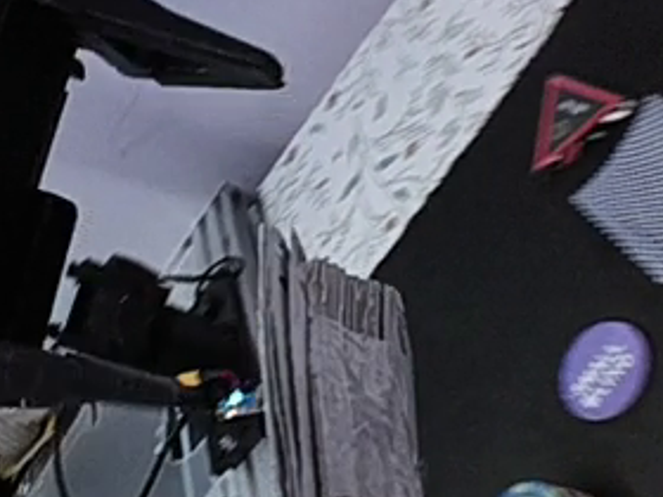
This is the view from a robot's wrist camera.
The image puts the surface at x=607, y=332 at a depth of 0.360m.
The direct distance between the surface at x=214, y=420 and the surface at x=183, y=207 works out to 0.282m.
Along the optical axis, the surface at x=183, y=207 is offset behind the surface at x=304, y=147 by 0.116m.
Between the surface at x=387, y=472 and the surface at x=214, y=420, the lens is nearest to the surface at x=387, y=472.
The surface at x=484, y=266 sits 0.452m from the camera.
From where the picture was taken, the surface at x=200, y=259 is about 0.794m away.
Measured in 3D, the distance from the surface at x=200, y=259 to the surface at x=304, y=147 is 0.171m.
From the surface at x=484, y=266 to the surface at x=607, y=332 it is 0.105m.
